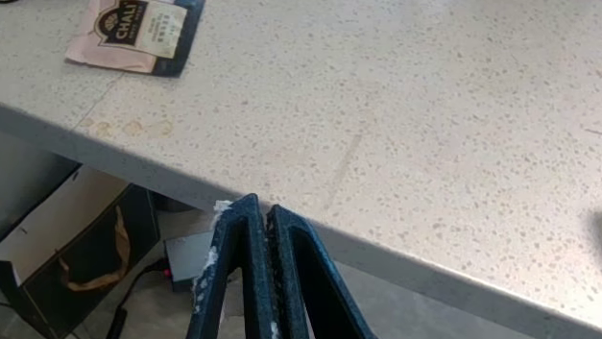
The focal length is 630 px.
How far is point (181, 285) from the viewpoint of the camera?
125.7cm

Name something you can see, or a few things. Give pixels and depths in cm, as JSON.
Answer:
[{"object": "counter", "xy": [455, 133], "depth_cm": 46.4}]

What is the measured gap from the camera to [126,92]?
1.484 feet

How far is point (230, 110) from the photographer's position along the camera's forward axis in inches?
17.90

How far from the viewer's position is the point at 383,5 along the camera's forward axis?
53.8 cm

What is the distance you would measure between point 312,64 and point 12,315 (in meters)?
0.96

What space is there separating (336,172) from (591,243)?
0.17 m

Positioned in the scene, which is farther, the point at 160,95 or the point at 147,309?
the point at 147,309

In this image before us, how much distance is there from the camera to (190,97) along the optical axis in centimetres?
45.8

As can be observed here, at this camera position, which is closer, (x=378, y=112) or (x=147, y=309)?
(x=378, y=112)

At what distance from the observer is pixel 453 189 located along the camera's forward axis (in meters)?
0.43

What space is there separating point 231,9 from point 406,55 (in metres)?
0.14

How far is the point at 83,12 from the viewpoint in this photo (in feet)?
1.61

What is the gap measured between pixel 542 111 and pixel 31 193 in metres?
0.81

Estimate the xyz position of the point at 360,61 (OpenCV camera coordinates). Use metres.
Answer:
(0.043, -0.080, 0.497)

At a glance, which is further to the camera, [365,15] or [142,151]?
[365,15]

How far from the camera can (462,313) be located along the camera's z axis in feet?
4.19

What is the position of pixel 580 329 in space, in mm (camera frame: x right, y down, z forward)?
(166, 98, 392)
